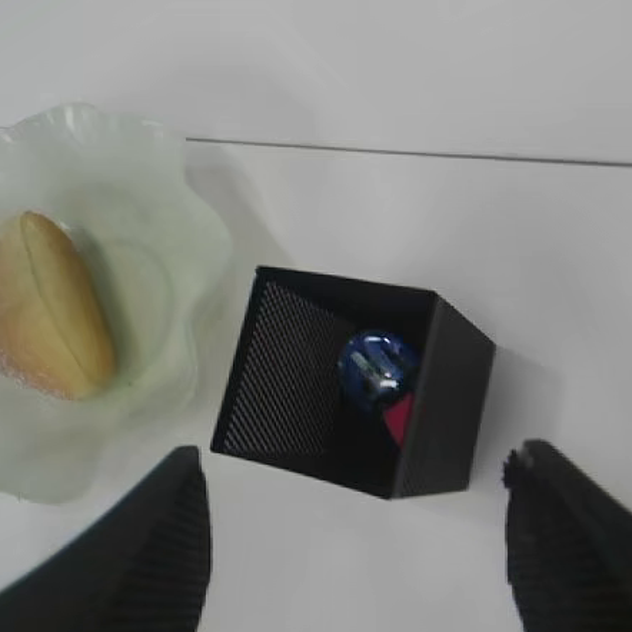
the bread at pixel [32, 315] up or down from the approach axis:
down
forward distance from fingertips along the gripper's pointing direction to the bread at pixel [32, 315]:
244 mm
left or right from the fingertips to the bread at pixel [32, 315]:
left
